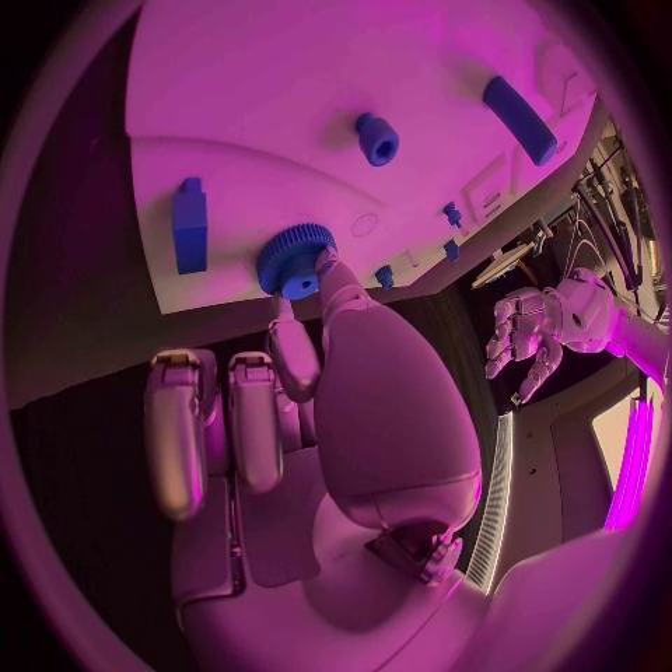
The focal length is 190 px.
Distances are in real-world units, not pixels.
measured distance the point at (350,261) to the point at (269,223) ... 10 cm
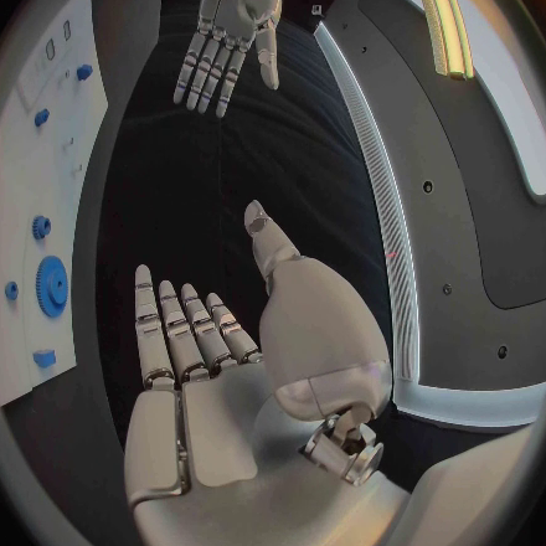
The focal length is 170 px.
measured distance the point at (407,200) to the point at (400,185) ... 12 cm
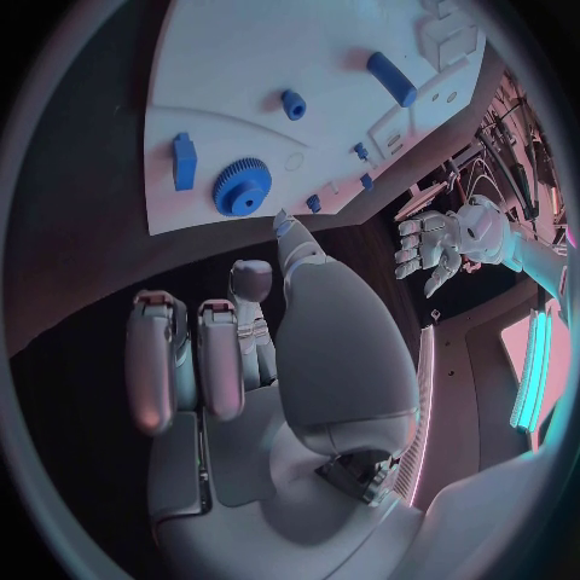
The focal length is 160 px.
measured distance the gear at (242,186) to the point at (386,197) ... 58 cm
